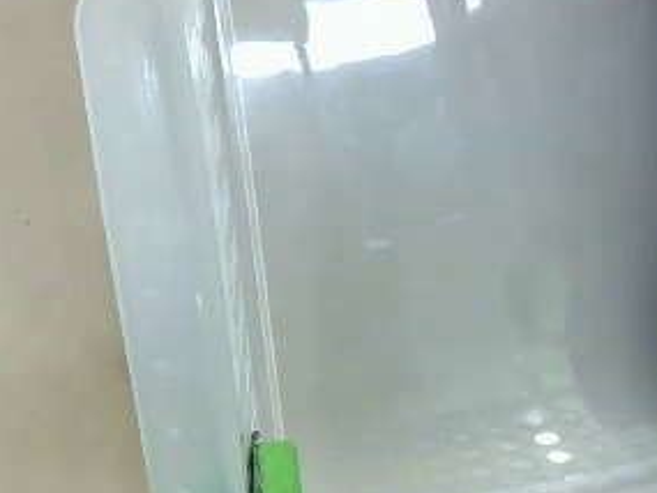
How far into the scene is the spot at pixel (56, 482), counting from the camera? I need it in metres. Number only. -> 0.212
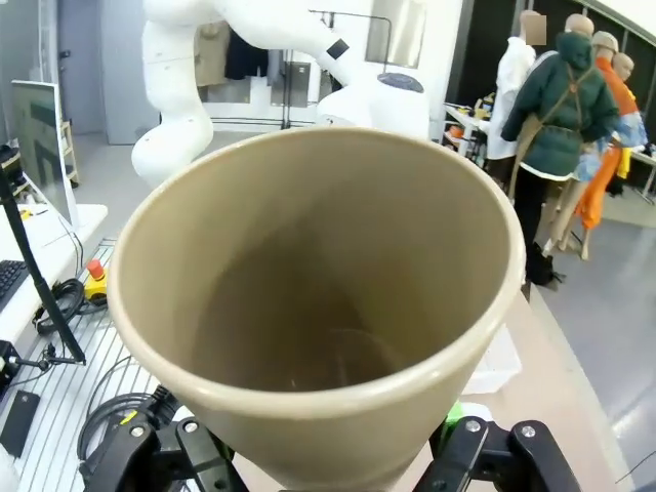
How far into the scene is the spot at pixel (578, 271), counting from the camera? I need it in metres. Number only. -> 2.379
